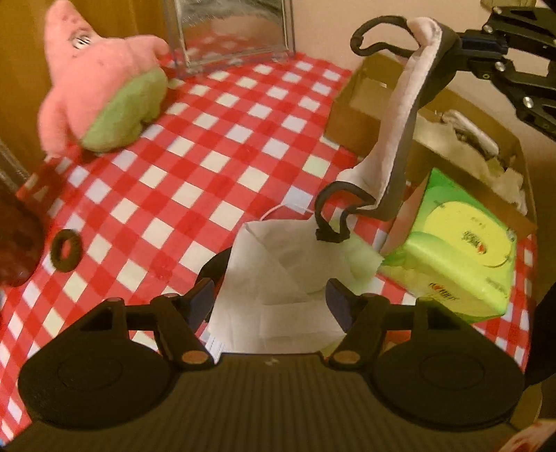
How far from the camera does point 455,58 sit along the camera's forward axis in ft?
0.331

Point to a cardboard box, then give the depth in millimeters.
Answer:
[365, 90], 379 millimeters

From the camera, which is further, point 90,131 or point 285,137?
point 285,137

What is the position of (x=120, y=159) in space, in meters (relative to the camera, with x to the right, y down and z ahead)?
(-0.194, -0.078, 0.290)

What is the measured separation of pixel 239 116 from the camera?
33.4 cm

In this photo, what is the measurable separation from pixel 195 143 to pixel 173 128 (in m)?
0.047

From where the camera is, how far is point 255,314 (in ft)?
0.662

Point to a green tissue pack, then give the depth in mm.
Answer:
(458, 250), 168 mm

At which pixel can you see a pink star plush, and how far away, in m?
[104, 90], 0.219 m

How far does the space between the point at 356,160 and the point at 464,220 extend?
16.1 cm

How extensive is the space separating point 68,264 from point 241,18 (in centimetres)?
43.4

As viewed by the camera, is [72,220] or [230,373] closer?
[230,373]

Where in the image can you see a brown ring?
[66, 250]

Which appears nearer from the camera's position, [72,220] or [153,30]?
[72,220]

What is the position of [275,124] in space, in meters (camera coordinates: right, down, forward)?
(0.007, -0.127, 0.329)

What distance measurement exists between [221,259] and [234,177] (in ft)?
0.326

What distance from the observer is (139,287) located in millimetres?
226

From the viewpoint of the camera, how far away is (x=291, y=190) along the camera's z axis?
0.282 m

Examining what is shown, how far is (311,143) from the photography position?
0.317m

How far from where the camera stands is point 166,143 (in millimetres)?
305

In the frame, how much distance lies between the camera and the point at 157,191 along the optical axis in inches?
10.75

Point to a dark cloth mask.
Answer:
[400, 167]
